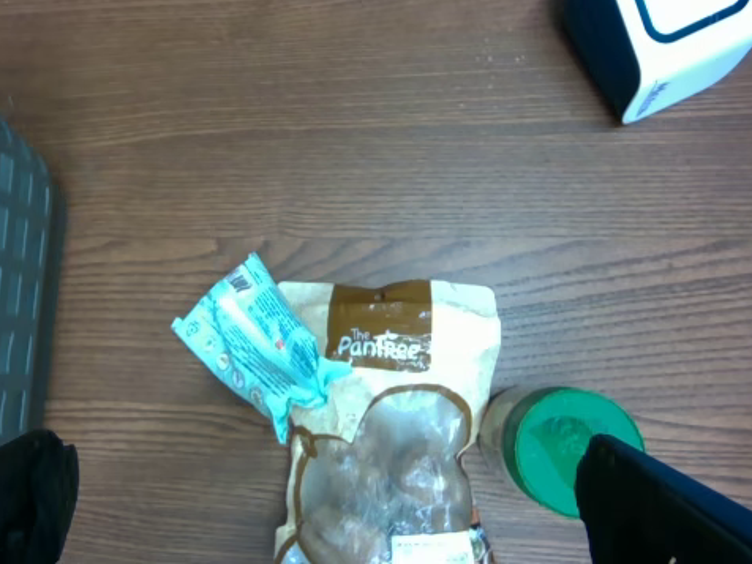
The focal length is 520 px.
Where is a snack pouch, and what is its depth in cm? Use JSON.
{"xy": [379, 495], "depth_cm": 31.2}
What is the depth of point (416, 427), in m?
0.327
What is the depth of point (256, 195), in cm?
39.4
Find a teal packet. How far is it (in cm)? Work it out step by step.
Position in the image: (242, 332)
Opposite edges: (226, 385), (298, 321)
Apparent size = sqrt((298 - 226)^2 + (385 - 321)^2) = 96 px
True size: about 6.3 cm
Distance = focal length * true size / apparent size = 520 * 6.3 / 96 = 34.1 cm
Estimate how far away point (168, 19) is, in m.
0.433
